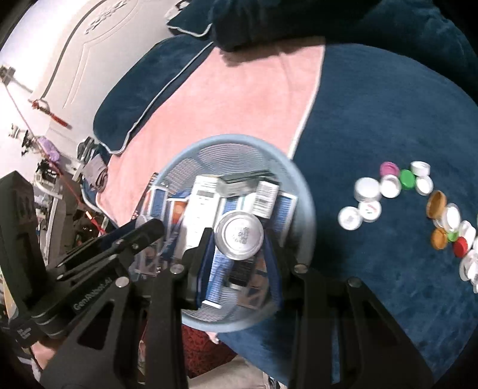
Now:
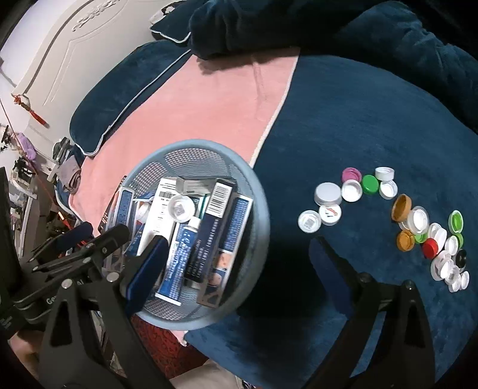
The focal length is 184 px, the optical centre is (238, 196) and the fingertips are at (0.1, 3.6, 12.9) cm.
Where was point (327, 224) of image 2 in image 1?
[367, 221]
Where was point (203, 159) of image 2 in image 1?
[240, 154]
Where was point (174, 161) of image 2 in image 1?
[208, 157]
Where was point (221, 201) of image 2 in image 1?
[267, 200]
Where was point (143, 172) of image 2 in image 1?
[176, 169]
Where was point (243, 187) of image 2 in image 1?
[286, 183]
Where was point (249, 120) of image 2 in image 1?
[282, 112]
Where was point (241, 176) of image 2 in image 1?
[283, 172]
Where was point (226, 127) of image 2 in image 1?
[259, 120]
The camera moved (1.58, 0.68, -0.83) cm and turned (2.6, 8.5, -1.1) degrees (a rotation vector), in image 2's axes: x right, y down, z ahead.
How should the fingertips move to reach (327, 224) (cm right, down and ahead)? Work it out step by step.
Match in image 1: (367, 221)
Lens distortion: too large to triangulate
Depth ≈ 21.6 cm
Right of the camera ≈ 11.6 cm
Down from the camera ≈ 3.7 cm
From the fingertips = (right, down, depth) - fingertips = (11.6, 3.7, 21.6) - (0.1, 3.6, 12.9) = (11.5, 0.1, 8.7) cm
If I closed now, would that point be between the fingertips? no
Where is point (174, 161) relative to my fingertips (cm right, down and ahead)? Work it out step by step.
Match in image 1: (208, 157)
Lens distortion: small
With the camera's turn undone = (208, 157) rotated by (-2.6, -8.5, 1.1) degrees = (180, 164)
Disparity in x = 180 - 174 = 6 px, too small to triangulate
Depth ≈ 26.2 cm
Right of the camera ≈ -9.7 cm
Down from the camera ≈ -5.2 cm
From the fingertips = (right, down, depth) - fingertips = (-9.7, -5.2, 26.2) - (0.1, 3.6, 12.9) = (-9.8, -8.8, 13.3) cm
If I closed now, would that point be between the fingertips? no
